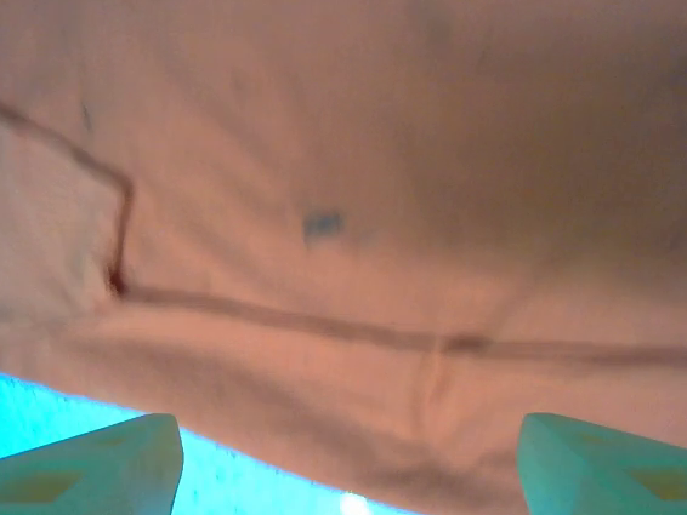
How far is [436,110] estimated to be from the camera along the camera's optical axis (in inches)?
7.84

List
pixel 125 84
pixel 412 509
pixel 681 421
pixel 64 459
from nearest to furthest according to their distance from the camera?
pixel 64 459 < pixel 681 421 < pixel 412 509 < pixel 125 84

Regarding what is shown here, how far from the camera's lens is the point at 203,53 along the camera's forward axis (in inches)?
9.38

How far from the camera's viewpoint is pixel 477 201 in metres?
0.194

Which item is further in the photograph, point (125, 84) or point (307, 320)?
point (125, 84)

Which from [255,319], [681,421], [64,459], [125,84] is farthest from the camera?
[125,84]

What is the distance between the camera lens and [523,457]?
9.1 cm

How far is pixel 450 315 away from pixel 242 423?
115 millimetres

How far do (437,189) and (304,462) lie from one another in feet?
0.454

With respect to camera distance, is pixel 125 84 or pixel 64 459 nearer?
pixel 64 459

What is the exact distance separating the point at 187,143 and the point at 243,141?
3.3 cm

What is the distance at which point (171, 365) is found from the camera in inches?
9.69

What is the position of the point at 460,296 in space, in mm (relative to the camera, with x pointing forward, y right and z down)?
(196, 48, 16)

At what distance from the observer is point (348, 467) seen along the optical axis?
0.697ft

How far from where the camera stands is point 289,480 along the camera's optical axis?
0.733 ft

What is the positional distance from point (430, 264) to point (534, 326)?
0.157ft

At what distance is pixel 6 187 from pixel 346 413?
0.248m

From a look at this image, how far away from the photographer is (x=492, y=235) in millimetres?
192

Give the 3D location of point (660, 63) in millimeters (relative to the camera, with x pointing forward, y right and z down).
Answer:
(171, 115, -70)

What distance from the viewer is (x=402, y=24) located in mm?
204

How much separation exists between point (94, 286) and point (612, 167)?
260mm

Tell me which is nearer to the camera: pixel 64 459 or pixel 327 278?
pixel 64 459

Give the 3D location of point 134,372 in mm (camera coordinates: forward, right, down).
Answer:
(255, -113, 62)
